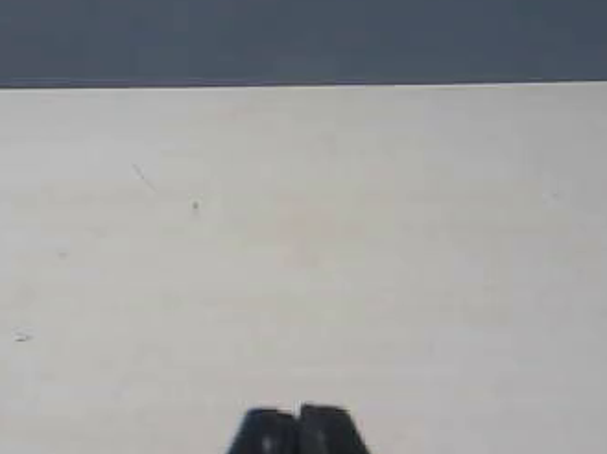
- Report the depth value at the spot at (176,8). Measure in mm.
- 846mm
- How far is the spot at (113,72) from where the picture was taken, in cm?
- 88.7cm
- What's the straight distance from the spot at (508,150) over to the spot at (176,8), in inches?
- 16.2in
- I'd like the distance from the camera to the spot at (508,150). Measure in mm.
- 553mm
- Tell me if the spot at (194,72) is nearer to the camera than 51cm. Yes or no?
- no
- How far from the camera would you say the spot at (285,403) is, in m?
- 0.358m
